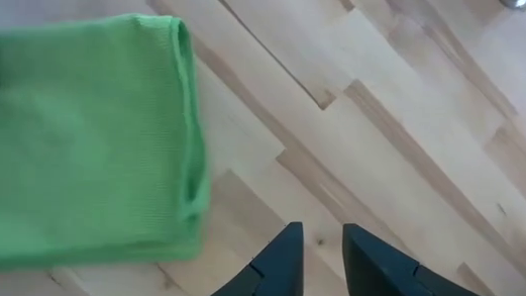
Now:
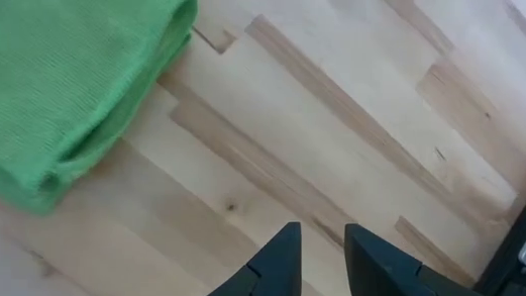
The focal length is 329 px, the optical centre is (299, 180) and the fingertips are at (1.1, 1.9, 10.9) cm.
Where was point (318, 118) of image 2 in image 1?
[397, 168]
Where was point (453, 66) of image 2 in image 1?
[516, 130]
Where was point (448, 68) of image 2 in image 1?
[512, 131]
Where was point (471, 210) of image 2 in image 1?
out of view
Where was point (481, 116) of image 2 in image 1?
out of view
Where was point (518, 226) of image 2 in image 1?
out of view
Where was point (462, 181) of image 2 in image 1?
[520, 234]
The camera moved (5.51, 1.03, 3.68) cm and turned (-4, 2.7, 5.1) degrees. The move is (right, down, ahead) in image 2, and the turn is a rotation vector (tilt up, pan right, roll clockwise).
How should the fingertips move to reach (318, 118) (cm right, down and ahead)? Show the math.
Match in image 1: (397, 168)
Lens distortion: small
Without the rotation = (397, 168) rotated by (4, -2.7, -5.1) degrees = (378, 137)
Disparity in x = 378 - 318 = 60 px
Pixels from centre = 378 - 299 = 79 px
Depth = (focal length * move right - pixels from centre * move ahead) / disparity = (329 * 5.51 - 79 * 3.68) / 60 = (1812.79 - 290.72) / 60 = 1522.07 / 60 = 25.4 cm
Right of the camera = (x - centre x) * depth / focal length = (318 - 299) * 25.4 / 329 = 1.5 cm
Down from the camera = (y - centre y) * depth / focal length = (118 - 180) * 25.4 / 329 = -4.8 cm
From the fingertips = (right, down, depth) - fingertips = (1.5, -4.8, 25.4) - (1.1, 1.9, 10.9) = (0.4, -6.7, 14.5) cm
Would the fingertips close on that exact spot? no
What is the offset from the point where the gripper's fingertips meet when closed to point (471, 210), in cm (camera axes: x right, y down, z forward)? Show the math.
Match in image 1: out of view, so can't triangulate
Depth ≈ 28.2 cm
Right of the camera ≈ 14.9 cm
Down from the camera ≈ 2.6 cm
From the fingertips = (right, down, depth) - fingertips = (14.9, 2.6, 28.2) - (1.1, 1.9, 10.9) = (13.8, 0.7, 17.3) cm
Would the fingertips close on that exact spot? no
